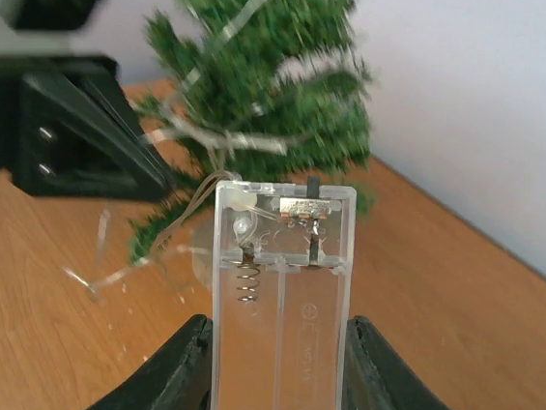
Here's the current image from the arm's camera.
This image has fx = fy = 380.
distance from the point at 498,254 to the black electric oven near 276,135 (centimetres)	no black electric oven in this image
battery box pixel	281,291
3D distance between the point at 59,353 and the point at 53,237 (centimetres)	16.8
